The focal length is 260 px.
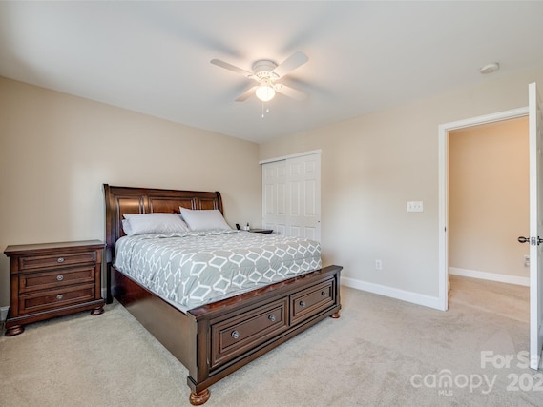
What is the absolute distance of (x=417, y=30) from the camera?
189cm

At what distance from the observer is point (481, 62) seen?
7.59ft

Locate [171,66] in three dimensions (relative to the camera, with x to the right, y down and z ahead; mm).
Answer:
(-944, -1295, 2421)

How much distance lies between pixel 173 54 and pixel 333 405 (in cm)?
289

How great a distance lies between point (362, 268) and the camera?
3671 millimetres

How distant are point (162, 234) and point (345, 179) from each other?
8.70 feet

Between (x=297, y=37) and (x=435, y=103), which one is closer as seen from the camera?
(x=297, y=37)

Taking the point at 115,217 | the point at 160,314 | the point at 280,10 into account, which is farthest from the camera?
the point at 115,217

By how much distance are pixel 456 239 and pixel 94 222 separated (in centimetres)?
572

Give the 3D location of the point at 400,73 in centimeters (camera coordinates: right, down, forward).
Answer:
(127, -128, 252)

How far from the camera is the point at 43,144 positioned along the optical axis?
2.93 meters

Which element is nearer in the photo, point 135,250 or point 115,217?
point 135,250

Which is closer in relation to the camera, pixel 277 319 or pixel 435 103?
pixel 277 319

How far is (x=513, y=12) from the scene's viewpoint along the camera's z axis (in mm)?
1729

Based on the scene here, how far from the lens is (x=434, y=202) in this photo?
301 centimetres

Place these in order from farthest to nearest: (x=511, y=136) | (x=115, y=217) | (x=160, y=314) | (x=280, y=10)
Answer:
(x=511, y=136), (x=115, y=217), (x=160, y=314), (x=280, y=10)

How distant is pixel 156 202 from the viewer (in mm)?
3635

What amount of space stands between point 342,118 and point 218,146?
216 centimetres

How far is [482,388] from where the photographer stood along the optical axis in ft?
5.49

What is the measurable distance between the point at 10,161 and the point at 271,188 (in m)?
3.63

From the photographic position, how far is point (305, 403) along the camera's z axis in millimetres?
1546

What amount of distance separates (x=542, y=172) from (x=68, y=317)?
184 inches

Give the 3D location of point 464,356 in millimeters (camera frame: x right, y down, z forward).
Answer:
(1539, 1219, 2028)
